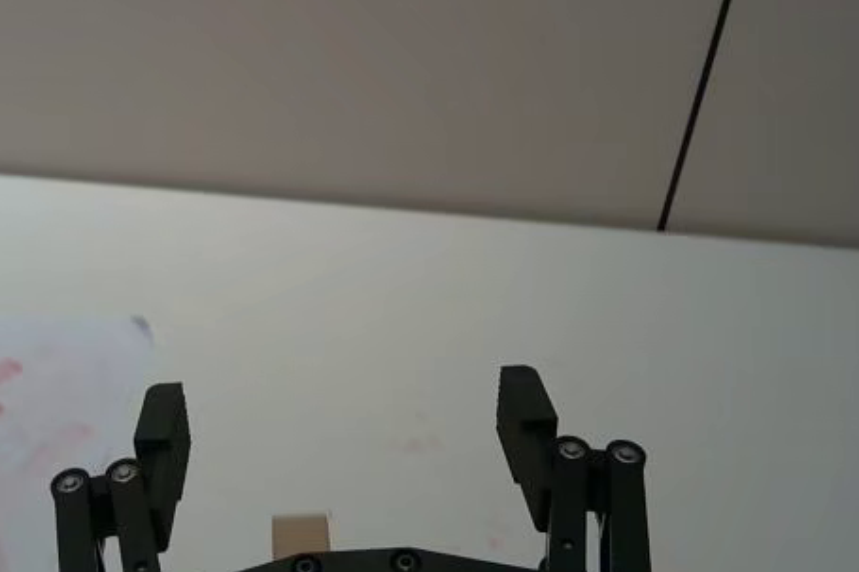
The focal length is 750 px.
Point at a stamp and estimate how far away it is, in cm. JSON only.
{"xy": [297, 533], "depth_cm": 28.1}
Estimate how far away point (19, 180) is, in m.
0.498
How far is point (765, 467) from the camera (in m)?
0.307
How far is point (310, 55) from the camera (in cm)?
42.6
